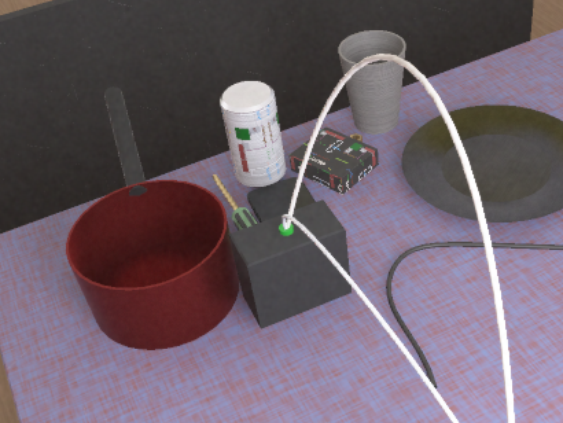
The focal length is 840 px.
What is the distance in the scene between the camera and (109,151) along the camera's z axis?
1.476 metres

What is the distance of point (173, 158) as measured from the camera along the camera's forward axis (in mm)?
1540

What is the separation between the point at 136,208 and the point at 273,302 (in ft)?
0.684

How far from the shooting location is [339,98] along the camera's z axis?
1.619 m

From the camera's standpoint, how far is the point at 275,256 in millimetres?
839

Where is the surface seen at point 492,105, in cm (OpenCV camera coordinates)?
(28.3, -14.3, 112.1)

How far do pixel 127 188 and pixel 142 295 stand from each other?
16.4cm

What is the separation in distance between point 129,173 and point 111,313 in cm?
17.9

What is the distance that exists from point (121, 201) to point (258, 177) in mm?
184

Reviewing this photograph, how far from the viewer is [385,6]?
154.1 centimetres

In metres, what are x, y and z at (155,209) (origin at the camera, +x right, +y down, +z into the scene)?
(-0.144, -0.002, 0.980)

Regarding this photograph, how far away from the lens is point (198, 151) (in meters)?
1.553

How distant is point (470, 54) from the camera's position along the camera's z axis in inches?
66.68

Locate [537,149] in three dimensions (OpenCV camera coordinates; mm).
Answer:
(326, -80, 1059)

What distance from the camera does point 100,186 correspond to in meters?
1.509

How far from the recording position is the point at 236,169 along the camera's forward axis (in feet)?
3.505

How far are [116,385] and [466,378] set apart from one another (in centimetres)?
35.4
